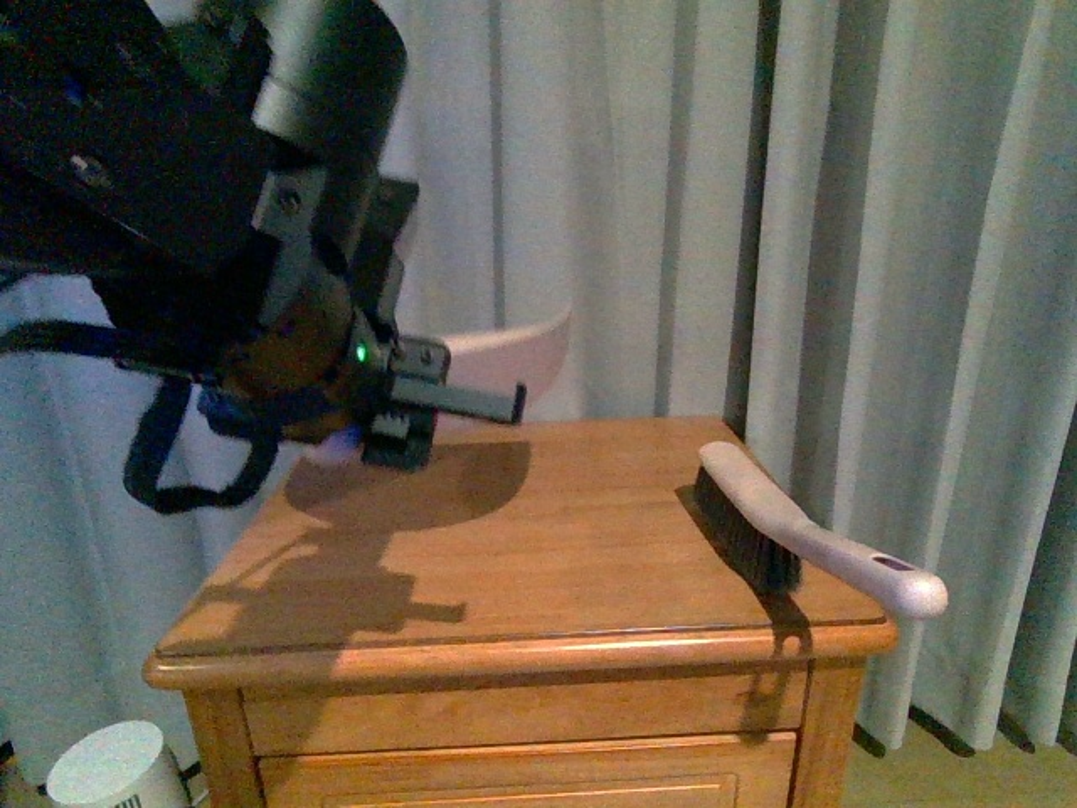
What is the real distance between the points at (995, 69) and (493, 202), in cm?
59.4
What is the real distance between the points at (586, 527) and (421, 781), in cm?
23.1
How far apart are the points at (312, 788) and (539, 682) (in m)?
0.17
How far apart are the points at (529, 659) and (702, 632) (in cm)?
11.6
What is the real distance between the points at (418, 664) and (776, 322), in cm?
53.1
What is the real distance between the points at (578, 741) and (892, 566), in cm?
23.3
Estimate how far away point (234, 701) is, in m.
0.44
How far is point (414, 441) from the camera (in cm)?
28.9
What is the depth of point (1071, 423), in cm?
75.0
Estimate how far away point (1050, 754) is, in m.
0.94
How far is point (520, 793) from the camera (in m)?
0.46
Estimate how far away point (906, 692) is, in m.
0.93
